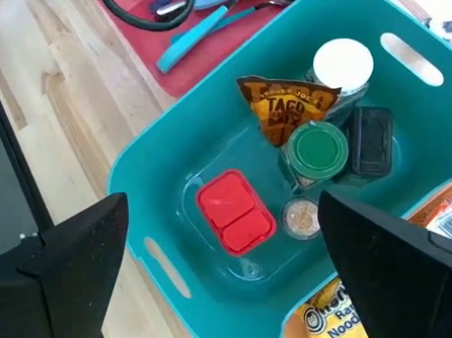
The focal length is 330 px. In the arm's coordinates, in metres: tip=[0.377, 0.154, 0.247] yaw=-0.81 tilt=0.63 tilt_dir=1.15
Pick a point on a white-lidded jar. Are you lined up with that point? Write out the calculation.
White-lidded jar: pixel (342, 64)
Going straight down, the gripper lands at: (270, 220)
Offset right in the image ≈ 0.063 m
Offset up in the image ≈ 0.121 m
Image right, in the arm's axes = (cos(yaw), sin(yaw)) = (cos(-0.81), sin(-0.81)) = (0.689, -0.724)
Image up, in the arm's axes = (-sin(yaw), cos(yaw)) = (0.724, 0.689)
Move = offset right × image right + offset up × image up = 0.063 × (0.689, -0.724) + 0.121 × (0.724, 0.689) = (0.131, 0.038) m
Target = tip + move = (0.377, 0.154) + (0.131, 0.038) = (0.508, 0.192) m
Distance to move = √(0.131² + 0.038²) = 0.136 m
Lined up (within 0.02 m)? 0.136 ≥ 0.02, so no
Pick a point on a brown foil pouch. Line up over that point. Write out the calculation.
Brown foil pouch: pixel (288, 101)
Going straight down, the gripper lands at: (270, 220)
Offset right in the image ≈ 0.020 m
Offset up in the image ≈ 0.101 m
Image right, in the arm's axes = (cos(yaw), sin(yaw)) = (cos(-0.81), sin(-0.81)) = (0.689, -0.724)
Image up, in the arm's axes = (-sin(yaw), cos(yaw)) = (0.724, 0.689)
Move = offset right × image right + offset up × image up = 0.020 × (0.689, -0.724) + 0.101 × (0.724, 0.689) = (0.087, 0.055) m
Target = tip + move = (0.377, 0.154) + (0.087, 0.055) = (0.464, 0.209) m
Distance to move = √(0.087² + 0.055²) = 0.103 m
Already lined up (within 0.02 m)? 0.103 ≥ 0.02, so no
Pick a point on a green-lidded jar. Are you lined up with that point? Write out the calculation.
Green-lidded jar: pixel (315, 149)
Going straight down, the gripper lands at: (270, 220)
Offset right in the image ≈ 0.038 m
Offset up in the image ≈ 0.053 m
Image right, in the arm's axes = (cos(yaw), sin(yaw)) = (cos(-0.81), sin(-0.81)) = (0.689, -0.724)
Image up, in the arm's axes = (-sin(yaw), cos(yaw)) = (0.724, 0.689)
Move = offset right × image right + offset up × image up = 0.038 × (0.689, -0.724) + 0.053 × (0.724, 0.689) = (0.065, 0.009) m
Target = tip + move = (0.377, 0.154) + (0.065, 0.009) = (0.442, 0.163) m
Distance to move = √(0.065² + 0.009²) = 0.066 m
Lined up (within 0.02 m)? 0.066 ≥ 0.02, so no
